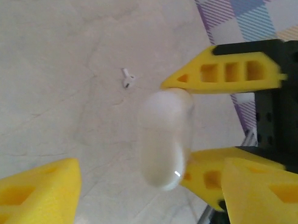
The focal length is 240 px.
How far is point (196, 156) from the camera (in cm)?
13.8
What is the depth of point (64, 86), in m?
0.277
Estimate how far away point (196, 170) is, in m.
0.127
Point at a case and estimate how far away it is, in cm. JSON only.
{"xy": [164, 137], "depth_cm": 9.8}
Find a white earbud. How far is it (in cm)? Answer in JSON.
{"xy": [127, 77], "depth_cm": 35.9}
